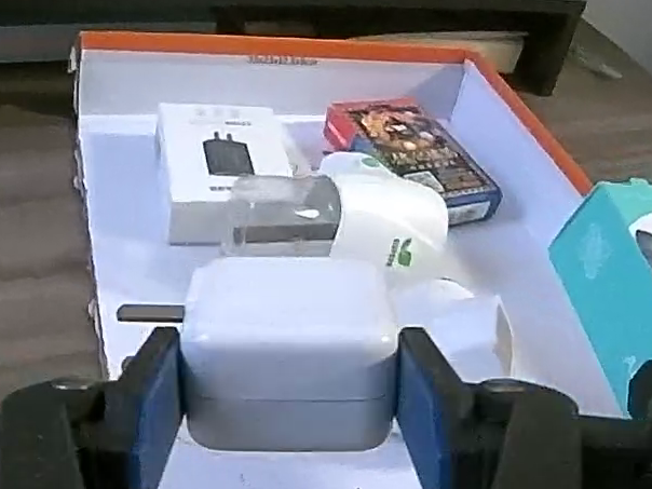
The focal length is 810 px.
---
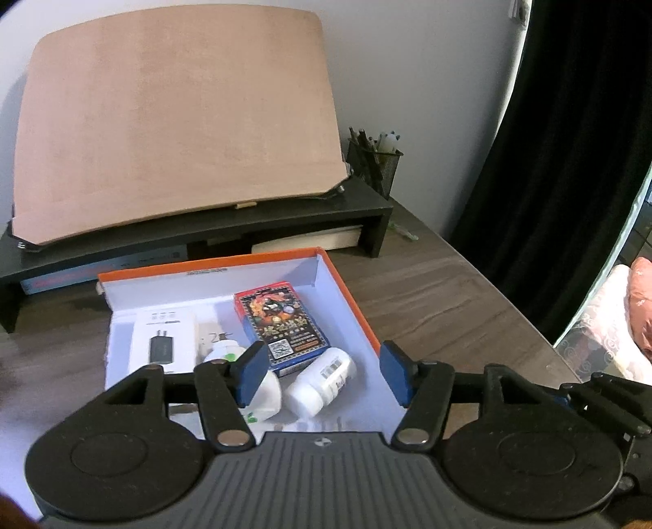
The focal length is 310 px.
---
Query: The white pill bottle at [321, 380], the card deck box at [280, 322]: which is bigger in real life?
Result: the card deck box
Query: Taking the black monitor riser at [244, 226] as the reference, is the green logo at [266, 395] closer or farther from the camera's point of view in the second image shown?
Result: closer
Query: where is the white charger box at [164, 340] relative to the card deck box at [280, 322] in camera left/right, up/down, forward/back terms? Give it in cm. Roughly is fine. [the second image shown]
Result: 9 cm to the left, 1 cm down, 4 cm back
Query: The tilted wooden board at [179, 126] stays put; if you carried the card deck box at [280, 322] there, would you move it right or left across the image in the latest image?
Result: left
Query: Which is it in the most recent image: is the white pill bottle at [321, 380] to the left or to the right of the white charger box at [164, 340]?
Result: right
